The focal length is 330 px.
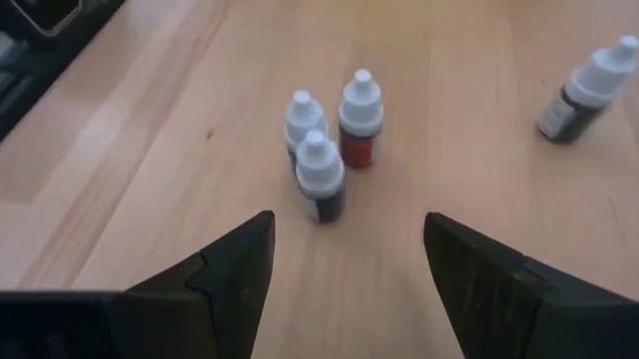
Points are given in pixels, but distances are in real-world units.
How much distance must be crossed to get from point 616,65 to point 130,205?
8.09 inches

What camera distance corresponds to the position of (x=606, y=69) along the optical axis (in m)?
0.122

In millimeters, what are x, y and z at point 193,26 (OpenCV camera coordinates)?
(-87, -106, 225)

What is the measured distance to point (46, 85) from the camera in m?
0.203

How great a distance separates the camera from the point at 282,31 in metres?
0.212

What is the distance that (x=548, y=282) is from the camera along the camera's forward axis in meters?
0.064

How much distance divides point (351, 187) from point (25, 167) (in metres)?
0.167

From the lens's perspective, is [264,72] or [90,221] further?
[264,72]

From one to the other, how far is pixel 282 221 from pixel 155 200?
61mm

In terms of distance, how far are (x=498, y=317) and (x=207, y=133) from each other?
5.82 inches

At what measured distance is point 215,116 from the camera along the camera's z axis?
0.175 meters

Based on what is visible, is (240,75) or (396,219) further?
(240,75)

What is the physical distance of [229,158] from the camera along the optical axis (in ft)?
0.523

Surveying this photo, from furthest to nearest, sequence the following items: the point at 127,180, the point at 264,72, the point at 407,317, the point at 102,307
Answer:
the point at 264,72, the point at 127,180, the point at 407,317, the point at 102,307

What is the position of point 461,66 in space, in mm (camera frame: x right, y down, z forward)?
(79, -63, 182)

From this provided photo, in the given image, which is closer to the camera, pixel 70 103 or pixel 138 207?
pixel 138 207

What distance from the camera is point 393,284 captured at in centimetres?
12.1

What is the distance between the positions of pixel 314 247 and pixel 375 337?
3.9 cm

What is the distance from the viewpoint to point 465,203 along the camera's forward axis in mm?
136

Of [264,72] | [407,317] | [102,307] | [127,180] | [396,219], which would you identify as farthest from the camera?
[264,72]

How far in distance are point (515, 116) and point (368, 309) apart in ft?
0.388

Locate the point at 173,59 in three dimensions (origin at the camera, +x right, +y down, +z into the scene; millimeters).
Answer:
(-93, -76, 206)

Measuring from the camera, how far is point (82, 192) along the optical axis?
15.5 cm
